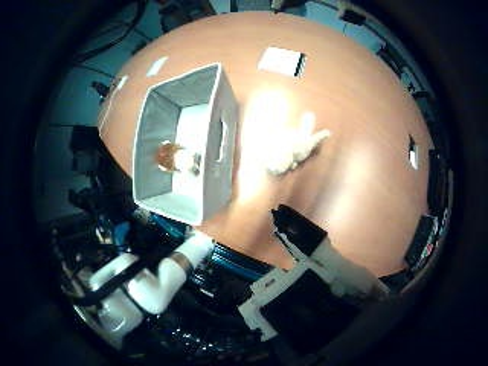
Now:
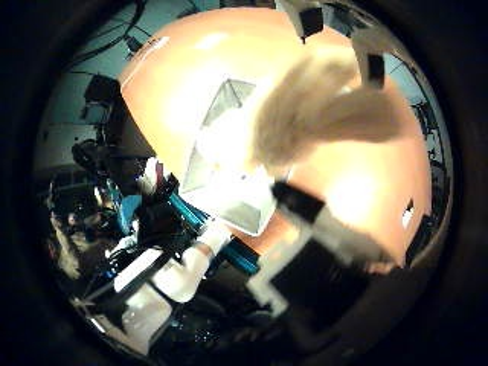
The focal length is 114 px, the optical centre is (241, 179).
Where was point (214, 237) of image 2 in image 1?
[193, 247]
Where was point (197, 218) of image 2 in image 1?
[178, 232]
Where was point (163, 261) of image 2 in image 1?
[137, 269]
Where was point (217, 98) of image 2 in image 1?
[147, 108]
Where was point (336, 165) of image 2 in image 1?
[293, 123]
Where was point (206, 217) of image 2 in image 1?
[184, 227]
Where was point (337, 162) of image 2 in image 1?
[294, 119]
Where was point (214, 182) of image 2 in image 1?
[176, 187]
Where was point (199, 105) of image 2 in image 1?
hidden
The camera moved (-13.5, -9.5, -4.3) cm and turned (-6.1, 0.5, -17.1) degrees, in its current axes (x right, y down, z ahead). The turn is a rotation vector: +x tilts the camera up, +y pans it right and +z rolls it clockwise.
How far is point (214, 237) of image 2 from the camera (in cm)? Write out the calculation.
In image 1: (193, 247)
Lens distortion: too large to triangulate
Depth by eye ≈ 42.1 cm
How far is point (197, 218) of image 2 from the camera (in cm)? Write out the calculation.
In image 1: (178, 232)
Lens distortion: too large to triangulate
Depth by eye ≈ 52.7 cm
